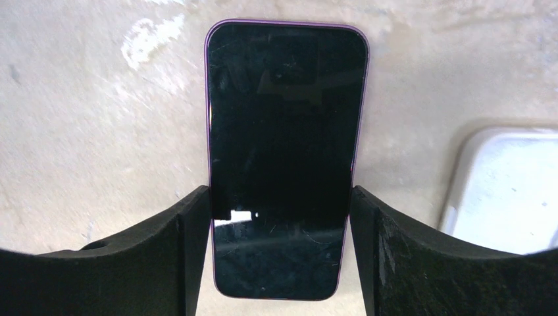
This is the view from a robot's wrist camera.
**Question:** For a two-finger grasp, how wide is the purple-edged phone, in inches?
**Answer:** 2.8 inches

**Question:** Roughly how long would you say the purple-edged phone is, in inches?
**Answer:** 5.7 inches

